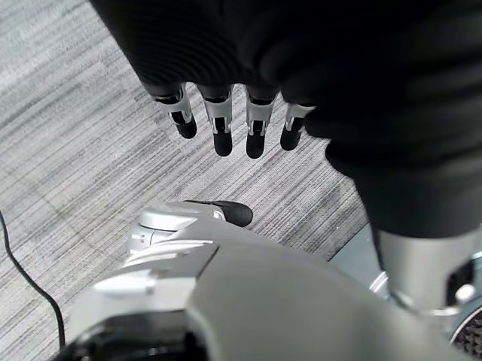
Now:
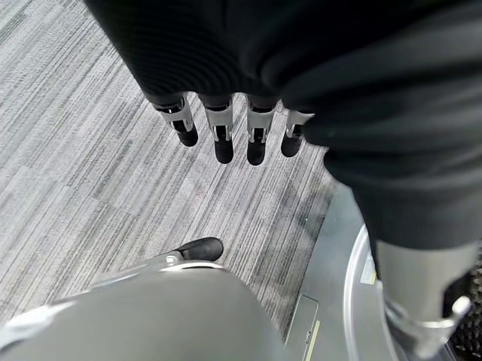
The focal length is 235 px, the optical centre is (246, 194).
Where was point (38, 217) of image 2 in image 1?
[100, 118]
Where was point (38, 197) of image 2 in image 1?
[106, 99]
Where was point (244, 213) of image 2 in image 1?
[282, 197]
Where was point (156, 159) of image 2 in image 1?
hidden
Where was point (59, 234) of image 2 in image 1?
[112, 141]
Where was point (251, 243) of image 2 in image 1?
[278, 227]
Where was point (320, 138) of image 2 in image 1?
on the gripper
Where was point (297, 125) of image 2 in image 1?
on the gripper
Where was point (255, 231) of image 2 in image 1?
[286, 217]
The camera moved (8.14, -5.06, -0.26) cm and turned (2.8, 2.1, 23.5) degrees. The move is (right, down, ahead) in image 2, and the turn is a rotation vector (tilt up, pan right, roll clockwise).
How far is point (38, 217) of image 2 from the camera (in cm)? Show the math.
In image 1: (100, 118)
Lens distortion: small
With the camera's turn undone = (100, 118) rotated by (-2.8, -2.1, -23.5) degrees = (73, 195)
Shift in x = 73 - 38 = 35 px
Pixels from centre = 73 - 246 = -173 px
Depth = (focal length * move right - pixels from centre * move ahead) / shift = (235 * 8.14 - (-173) * (-0.26)) / 35 = (1912.9 - 44.98) / 35 = 1867.92 / 35 = 53.4 cm
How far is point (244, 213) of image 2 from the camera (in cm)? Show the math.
In image 1: (282, 197)
Lens distortion: small
With the camera's turn undone = (282, 197) rotated by (-2.8, -2.1, -23.5) degrees = (274, 195)
Shift in x = 274 - 244 = 30 px
Pixels from centre = 274 - 246 = 28 px
Depth = (focal length * move right - pixels from centre * move ahead) / shift = (235 * 8.14 - 28 * (-0.26)) / 30 = (1912.9 - (-7.28)) / 30 = 1920.18 / 30 = 64.0 cm
